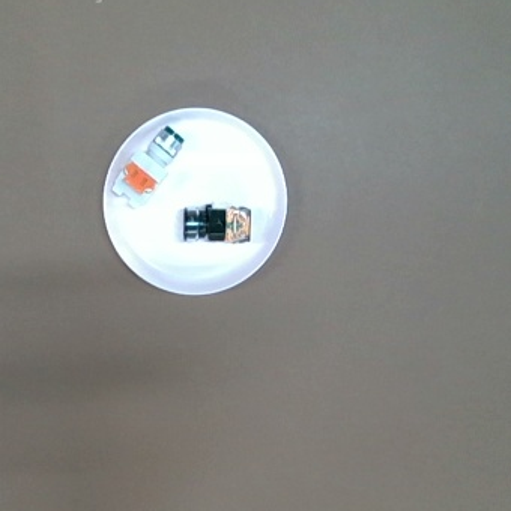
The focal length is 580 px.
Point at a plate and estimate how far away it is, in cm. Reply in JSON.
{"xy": [191, 269], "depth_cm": 61.0}
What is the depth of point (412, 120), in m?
0.571
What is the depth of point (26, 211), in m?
0.610
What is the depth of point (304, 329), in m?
0.621
